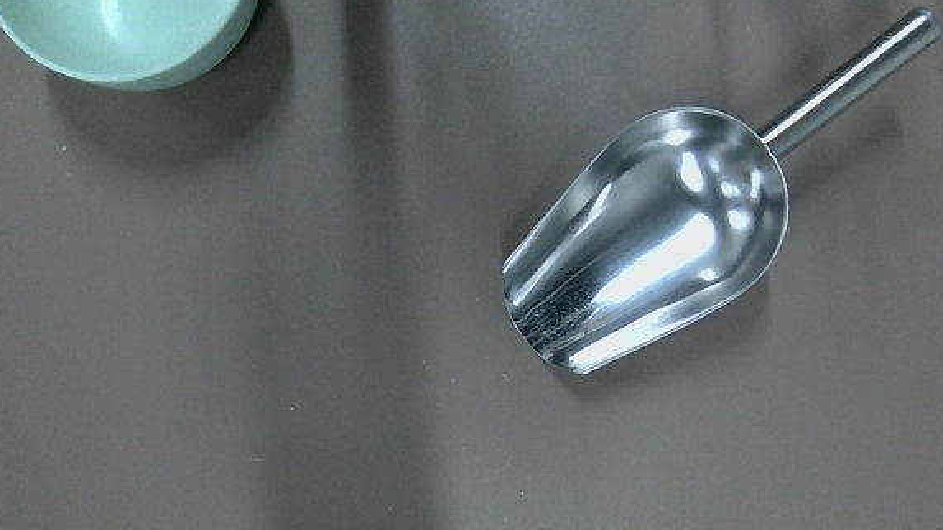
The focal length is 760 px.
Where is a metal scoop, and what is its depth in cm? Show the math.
Location: (670, 224)
Edges: (663, 111), (784, 232)
Span in pixels = sqrt((784 - 663)^2 + (232 - 111)^2) = 171 px
True span: about 8.3 cm
Depth = focal length * true span / span in pixels = 760 * 8.3 / 171 = 36.9 cm
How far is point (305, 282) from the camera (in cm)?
40.9
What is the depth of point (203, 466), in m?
0.409
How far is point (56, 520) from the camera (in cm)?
41.0
